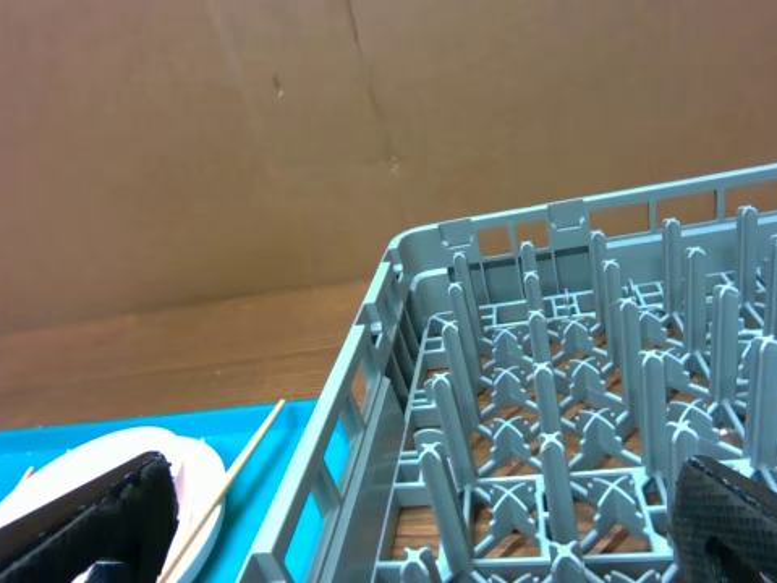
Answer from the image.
Is the stick at column 238, row 467 at a distance of less than 200 millimeters from the tips of the gripper fingers?
no
right of the claw: the grey dish rack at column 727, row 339?
yes
Is the grey dish rack beyond where the jaws end up after a 80 millimeters advance along their pointing direction?
yes
